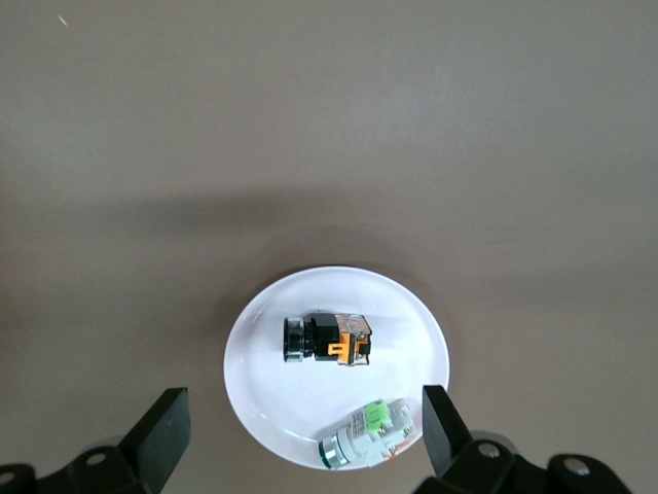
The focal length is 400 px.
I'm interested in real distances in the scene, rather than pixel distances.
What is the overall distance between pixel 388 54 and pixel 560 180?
0.164 m

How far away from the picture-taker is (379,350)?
1.106 ft

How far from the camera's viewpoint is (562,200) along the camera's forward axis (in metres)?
0.310

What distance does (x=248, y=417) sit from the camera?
1.116ft

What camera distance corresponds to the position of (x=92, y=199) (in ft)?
1.036

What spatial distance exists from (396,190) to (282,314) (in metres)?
0.136

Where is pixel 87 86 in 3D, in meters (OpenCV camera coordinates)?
(-0.183, -0.122, 0.297)

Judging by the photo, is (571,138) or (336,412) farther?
(336,412)

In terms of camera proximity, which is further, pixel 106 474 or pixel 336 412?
pixel 336 412

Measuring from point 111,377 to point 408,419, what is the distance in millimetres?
261

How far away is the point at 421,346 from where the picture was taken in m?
0.334

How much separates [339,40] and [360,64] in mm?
22

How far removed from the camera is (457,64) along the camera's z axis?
0.949 ft

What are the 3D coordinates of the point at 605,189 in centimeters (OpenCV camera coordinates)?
(21.4, -4.6, 30.7)

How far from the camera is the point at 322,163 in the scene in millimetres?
307

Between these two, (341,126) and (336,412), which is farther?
(336,412)

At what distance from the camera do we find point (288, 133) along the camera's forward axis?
0.992ft
